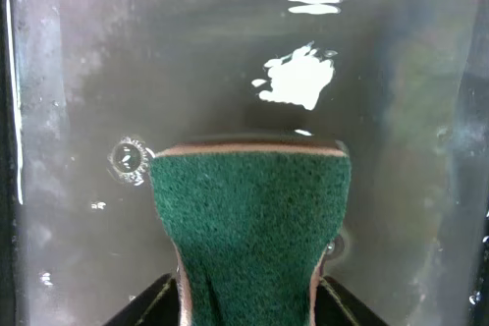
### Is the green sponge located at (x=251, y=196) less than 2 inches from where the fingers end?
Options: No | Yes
Yes

